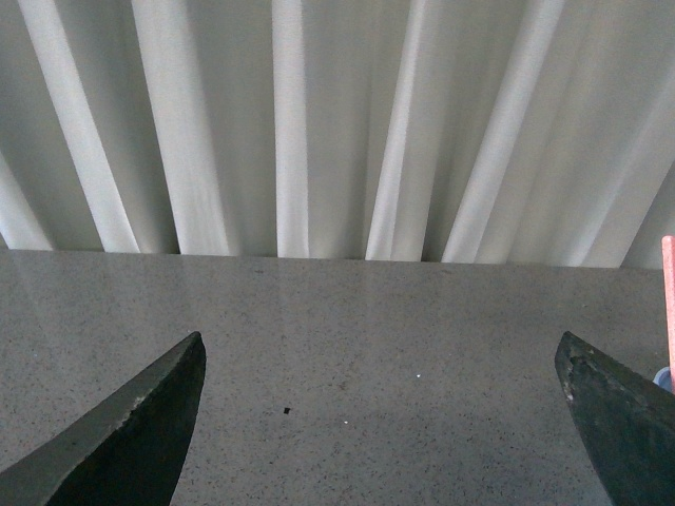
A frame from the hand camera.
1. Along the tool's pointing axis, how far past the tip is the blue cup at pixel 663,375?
Roughly 6.7 in
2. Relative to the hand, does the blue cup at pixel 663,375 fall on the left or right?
Right
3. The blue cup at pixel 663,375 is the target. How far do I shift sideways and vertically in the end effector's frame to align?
Right: 10.2 in, then down: 7.3 in
